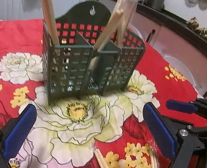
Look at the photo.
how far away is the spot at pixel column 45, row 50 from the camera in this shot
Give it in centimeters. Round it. Roughly 18 centimeters
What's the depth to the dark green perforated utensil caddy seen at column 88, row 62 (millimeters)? Roughly 190 millimeters
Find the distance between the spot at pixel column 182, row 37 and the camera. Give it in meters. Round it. Roughly 0.45 meters
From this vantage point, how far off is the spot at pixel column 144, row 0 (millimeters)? Roughly 1001 millimeters
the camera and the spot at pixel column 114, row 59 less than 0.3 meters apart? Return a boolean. True
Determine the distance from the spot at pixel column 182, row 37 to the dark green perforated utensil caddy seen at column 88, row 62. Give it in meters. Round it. Roughly 0.47 meters
